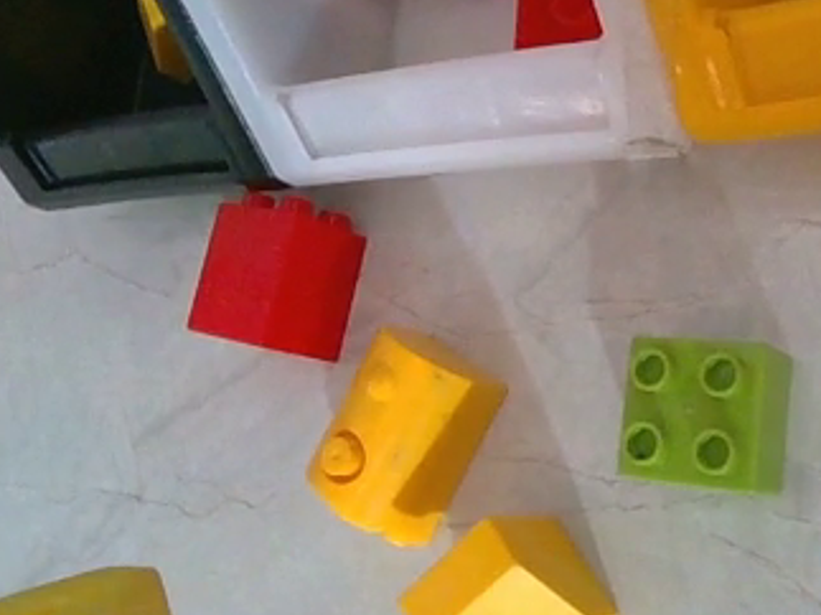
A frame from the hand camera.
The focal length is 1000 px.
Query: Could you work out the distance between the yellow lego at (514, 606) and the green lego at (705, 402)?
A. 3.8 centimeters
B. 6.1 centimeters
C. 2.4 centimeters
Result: B
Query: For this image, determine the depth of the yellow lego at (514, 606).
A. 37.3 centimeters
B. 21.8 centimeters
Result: B
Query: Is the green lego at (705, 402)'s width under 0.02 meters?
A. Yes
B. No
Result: B
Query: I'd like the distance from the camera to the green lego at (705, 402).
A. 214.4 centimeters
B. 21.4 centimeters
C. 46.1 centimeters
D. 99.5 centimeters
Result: B
